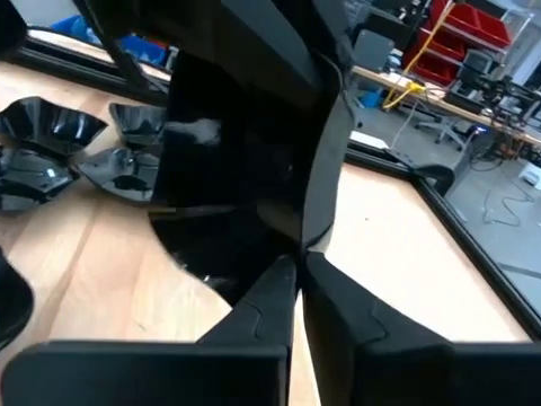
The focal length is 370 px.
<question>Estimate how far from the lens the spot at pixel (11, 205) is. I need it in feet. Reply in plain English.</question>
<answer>Roughly 0.9 ft from the viewpoint.</answer>
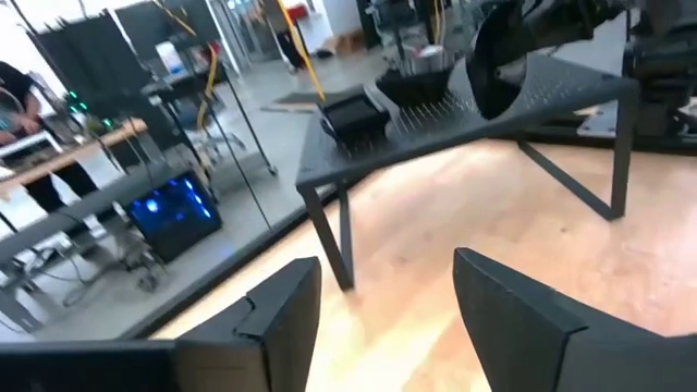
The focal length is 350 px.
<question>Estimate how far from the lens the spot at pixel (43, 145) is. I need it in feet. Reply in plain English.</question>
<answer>Roughly 7.2 ft from the viewpoint.</answer>
